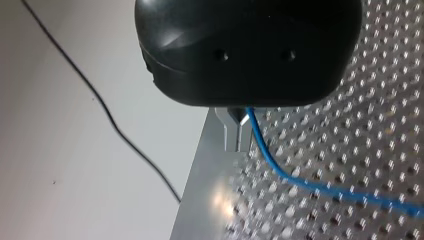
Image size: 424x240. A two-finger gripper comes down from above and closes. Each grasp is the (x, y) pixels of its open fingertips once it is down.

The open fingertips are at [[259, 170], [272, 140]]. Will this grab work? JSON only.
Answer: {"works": true}

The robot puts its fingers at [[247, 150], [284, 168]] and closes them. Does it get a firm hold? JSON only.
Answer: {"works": true}

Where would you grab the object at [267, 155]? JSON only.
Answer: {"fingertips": [[260, 168], [282, 161]]}

